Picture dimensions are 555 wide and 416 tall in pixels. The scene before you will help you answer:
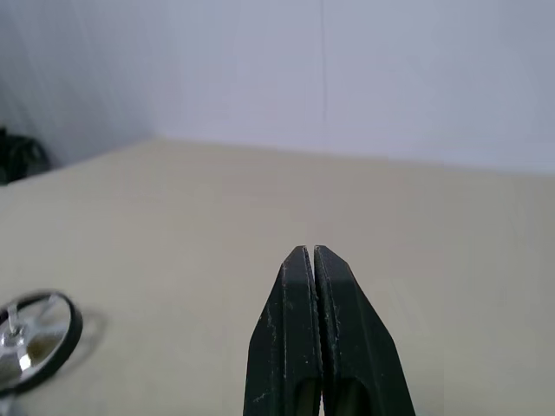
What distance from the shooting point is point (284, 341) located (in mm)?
65

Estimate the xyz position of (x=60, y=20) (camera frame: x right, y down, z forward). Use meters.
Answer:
(-0.543, -0.479, 0.856)

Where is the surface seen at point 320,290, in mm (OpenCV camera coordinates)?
(11, 19, 78)

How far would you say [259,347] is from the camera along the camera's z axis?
2.60 inches

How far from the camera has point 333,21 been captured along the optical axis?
0.540 m

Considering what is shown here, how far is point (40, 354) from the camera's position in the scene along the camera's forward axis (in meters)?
0.249

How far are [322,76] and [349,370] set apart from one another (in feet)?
1.949

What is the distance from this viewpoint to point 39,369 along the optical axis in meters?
0.239

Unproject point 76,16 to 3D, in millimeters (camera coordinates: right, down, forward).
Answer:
(-488, -477, 833)

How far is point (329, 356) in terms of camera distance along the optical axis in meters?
0.064

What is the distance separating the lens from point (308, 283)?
0.257ft

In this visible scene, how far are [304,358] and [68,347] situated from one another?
0.855ft

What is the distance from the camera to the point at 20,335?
261 mm

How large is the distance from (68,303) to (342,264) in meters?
0.277

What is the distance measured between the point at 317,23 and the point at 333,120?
0.160 m

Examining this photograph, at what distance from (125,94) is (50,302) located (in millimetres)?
719

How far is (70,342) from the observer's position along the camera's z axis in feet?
0.836
